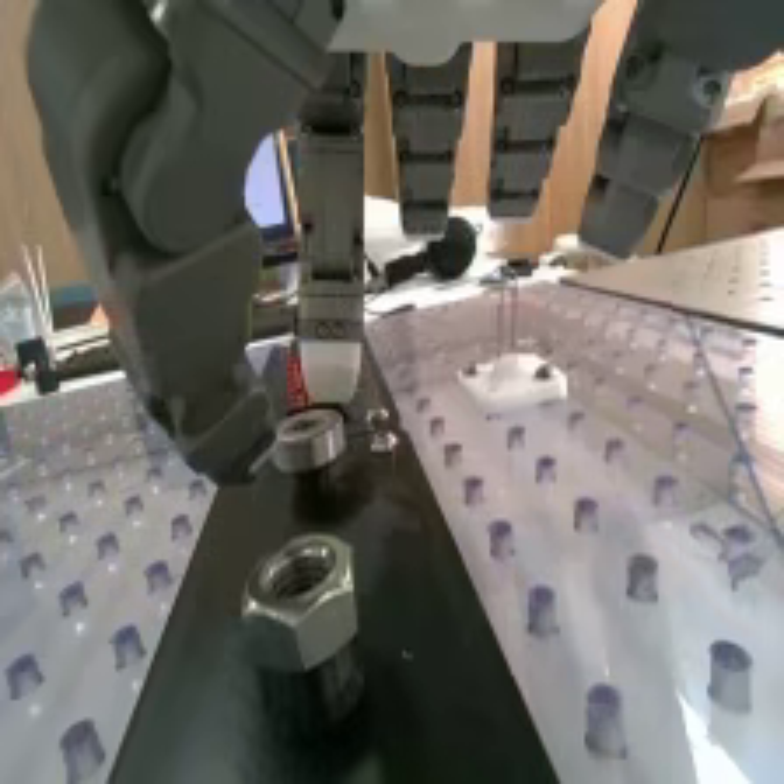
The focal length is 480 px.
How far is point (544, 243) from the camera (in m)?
2.645
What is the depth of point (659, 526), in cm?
12.1
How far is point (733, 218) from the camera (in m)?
2.680
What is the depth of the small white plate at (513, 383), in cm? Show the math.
True span ≈ 4.5 cm
Opposite edges: (460, 383), (565, 383)
Span in pixels = 565 - 460 = 105 px
Depth = focal length * true span / span in pixels = 480 * 4.5 / 105 = 20.6 cm
